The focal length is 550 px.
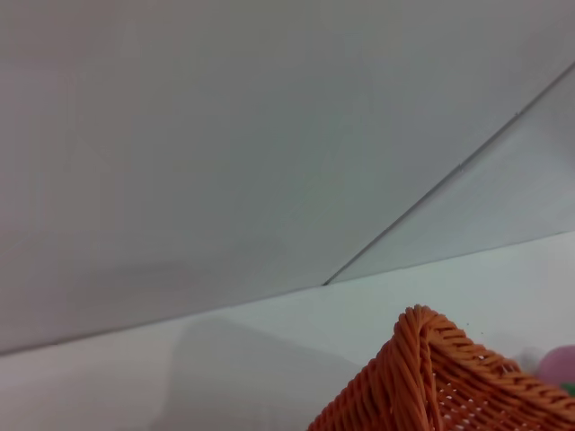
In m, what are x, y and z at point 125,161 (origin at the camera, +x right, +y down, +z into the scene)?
(-0.053, -0.019, 0.187)

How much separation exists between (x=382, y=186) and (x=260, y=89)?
13.2 cm

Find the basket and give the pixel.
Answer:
(431, 378)

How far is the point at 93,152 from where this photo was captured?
177mm

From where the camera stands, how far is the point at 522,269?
58.0 centimetres

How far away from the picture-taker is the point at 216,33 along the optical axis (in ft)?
0.517

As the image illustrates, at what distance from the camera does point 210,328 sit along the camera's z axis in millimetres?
346

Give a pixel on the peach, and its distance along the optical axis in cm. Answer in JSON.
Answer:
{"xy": [559, 364], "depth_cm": 48.5}

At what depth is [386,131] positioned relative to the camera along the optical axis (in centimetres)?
24.8

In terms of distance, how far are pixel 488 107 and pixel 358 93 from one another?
0.096 meters

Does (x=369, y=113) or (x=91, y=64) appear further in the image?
(x=369, y=113)

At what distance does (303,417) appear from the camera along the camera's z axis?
0.340 meters

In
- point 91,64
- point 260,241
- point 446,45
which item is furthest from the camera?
point 260,241

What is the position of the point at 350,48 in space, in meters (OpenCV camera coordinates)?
(0.024, -0.058, 0.188)

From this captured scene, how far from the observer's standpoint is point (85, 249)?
22.3 cm

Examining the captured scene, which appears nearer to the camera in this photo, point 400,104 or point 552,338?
point 400,104

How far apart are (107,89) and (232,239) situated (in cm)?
12.6

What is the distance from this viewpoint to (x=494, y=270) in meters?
0.552

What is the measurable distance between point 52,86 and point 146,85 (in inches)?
1.02
